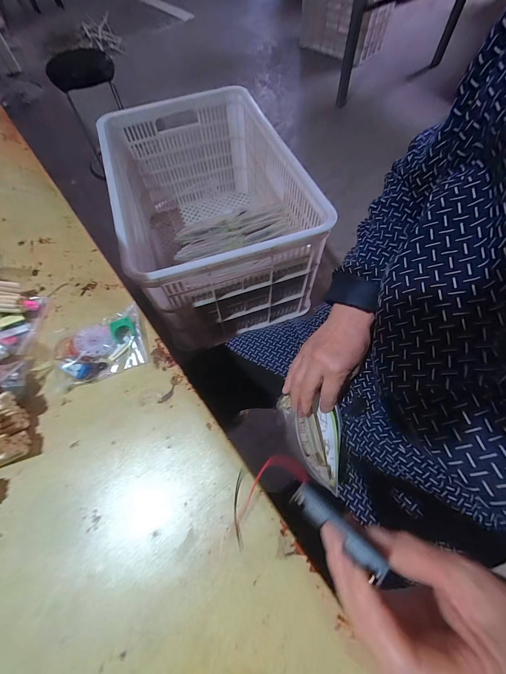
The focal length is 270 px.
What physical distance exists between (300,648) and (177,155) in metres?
1.085

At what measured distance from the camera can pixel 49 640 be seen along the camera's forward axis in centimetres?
21.2

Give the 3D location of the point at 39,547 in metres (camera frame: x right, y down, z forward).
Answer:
(-0.184, 0.181, 0.236)

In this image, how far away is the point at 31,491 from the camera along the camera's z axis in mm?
253

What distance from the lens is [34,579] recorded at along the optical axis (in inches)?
8.94

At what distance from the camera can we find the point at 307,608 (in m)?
0.212

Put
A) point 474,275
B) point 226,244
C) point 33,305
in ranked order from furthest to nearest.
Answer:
1. point 226,244
2. point 33,305
3. point 474,275

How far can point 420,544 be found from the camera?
16.1cm

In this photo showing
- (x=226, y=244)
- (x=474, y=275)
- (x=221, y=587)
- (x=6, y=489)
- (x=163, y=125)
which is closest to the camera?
(x=474, y=275)

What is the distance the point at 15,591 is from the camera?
0.224 meters

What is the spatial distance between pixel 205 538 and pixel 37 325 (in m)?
0.304

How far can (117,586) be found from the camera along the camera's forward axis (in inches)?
8.71

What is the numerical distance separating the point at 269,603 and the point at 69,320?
35.0 centimetres

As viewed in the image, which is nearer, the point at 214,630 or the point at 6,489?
the point at 214,630

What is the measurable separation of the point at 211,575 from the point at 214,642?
0.040 metres

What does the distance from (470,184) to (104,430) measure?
0.390 metres

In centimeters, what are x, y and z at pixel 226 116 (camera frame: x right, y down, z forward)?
(-7.9, -65.7, 81.5)

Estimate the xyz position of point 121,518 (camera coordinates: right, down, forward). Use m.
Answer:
(-0.117, 0.161, 0.242)

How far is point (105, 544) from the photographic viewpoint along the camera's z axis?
234 millimetres

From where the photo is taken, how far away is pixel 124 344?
1.027 feet

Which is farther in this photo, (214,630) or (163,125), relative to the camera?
(163,125)

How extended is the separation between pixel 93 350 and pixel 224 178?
898 millimetres
